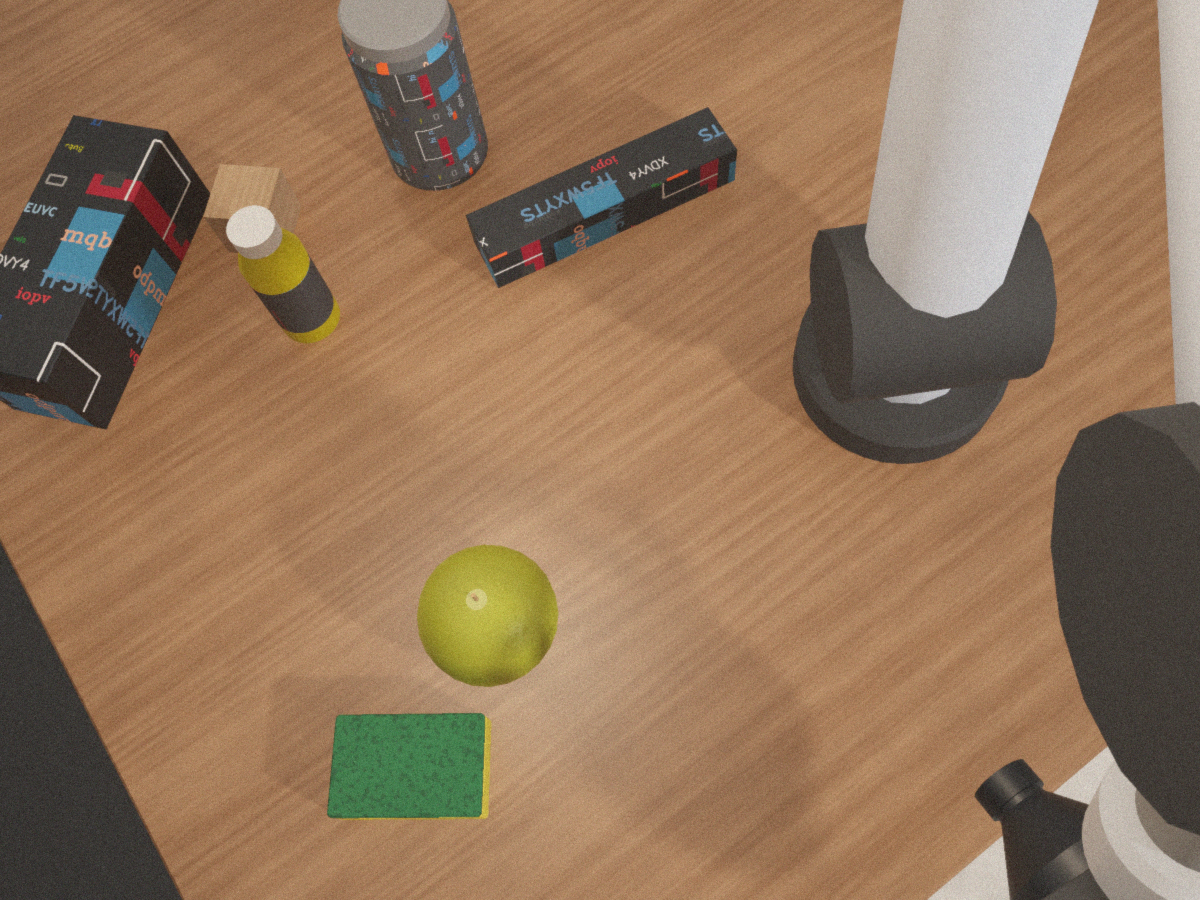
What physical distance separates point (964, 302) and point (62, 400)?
555 millimetres

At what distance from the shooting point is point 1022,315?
55.4 cm

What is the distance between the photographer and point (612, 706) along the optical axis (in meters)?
0.62

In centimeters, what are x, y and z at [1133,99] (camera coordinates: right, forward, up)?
(38.9, 75.3, 25.6)

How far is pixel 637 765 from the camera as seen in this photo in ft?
1.98

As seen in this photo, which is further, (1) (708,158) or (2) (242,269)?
(1) (708,158)

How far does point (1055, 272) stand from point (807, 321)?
0.610 ft

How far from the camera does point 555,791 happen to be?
600 mm

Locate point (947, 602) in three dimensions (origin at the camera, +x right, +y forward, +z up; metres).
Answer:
(0.211, 0.625, -0.092)

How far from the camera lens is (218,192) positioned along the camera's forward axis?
72.2 centimetres

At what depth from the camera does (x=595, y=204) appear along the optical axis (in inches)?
27.82

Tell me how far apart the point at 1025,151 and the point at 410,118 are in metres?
0.40

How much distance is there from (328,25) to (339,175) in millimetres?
149

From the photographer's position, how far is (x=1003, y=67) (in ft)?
1.39

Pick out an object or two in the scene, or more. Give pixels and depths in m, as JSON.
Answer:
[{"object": "bottle", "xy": [283, 275], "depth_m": 0.649}]

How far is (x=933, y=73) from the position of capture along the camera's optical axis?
1.451 ft

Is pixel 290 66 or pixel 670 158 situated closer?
pixel 670 158

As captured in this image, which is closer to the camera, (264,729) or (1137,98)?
(264,729)
